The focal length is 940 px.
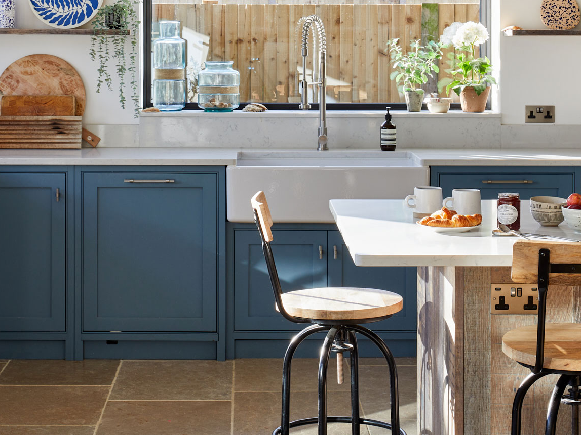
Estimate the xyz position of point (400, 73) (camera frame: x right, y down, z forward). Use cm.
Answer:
(55, -73, 476)

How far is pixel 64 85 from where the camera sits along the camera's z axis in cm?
456

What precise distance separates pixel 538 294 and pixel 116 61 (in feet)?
9.22

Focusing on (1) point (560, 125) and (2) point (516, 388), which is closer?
(2) point (516, 388)

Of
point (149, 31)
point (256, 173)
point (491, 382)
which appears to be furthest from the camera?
point (149, 31)

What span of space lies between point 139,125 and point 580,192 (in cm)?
209

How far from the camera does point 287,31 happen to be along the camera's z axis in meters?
4.80

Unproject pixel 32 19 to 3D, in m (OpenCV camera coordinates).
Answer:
(-1.26, -0.97, 4.52)

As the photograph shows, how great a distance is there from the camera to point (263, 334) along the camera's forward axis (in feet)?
13.7

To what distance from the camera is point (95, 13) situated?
14.7 ft

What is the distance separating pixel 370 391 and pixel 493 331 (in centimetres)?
142

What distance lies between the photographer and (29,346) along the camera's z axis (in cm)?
413

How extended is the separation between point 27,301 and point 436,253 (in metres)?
2.37

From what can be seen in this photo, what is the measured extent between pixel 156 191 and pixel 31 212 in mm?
543

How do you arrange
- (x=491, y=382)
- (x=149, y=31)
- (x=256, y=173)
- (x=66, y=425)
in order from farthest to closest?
(x=149, y=31)
(x=256, y=173)
(x=66, y=425)
(x=491, y=382)

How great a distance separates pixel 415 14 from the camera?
15.9ft

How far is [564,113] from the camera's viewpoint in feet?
15.6

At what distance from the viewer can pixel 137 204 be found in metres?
4.03

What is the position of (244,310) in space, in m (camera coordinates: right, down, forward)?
(-0.20, 0.41, 4.13)

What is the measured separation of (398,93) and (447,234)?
2.50m

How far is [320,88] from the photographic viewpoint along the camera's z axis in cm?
449

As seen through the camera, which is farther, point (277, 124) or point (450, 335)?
point (277, 124)

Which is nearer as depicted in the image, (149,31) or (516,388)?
(516,388)
